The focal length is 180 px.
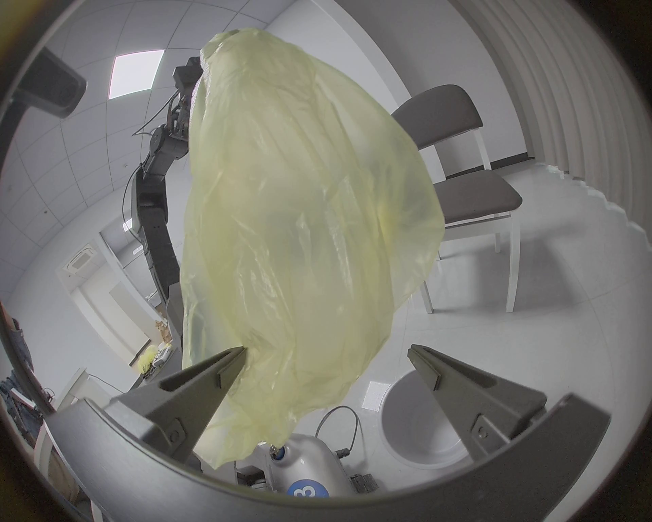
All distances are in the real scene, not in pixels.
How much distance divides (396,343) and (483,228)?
535mm

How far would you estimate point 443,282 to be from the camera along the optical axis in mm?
755

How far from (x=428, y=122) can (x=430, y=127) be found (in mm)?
24

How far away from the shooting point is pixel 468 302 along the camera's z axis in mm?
587

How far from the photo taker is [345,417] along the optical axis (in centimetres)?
50.6

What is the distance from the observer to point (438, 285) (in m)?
0.76

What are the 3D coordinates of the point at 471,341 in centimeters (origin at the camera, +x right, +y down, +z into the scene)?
(51.4, 28.0, 46.7)

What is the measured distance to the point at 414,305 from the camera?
0.76 meters

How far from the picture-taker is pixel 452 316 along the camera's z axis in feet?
1.95

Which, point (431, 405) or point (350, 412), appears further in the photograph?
point (350, 412)

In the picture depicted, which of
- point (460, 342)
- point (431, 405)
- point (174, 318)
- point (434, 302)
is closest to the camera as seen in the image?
point (174, 318)

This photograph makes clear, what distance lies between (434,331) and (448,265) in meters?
0.40

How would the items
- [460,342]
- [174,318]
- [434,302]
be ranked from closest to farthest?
[174,318] < [460,342] < [434,302]

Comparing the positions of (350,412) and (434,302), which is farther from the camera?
(434,302)

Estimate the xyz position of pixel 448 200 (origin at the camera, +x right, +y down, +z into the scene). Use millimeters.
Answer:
(376, -187, 450)

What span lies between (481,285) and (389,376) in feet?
1.80

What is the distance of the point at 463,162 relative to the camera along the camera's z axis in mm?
1419

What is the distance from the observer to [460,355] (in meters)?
0.46

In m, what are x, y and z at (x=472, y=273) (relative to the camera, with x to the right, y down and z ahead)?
(0.698, 0.055, 0.678)

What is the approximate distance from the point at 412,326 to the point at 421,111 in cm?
88.4

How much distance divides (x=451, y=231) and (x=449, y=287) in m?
0.42

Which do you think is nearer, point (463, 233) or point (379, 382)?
point (463, 233)

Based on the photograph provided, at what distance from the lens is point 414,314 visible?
0.72 metres
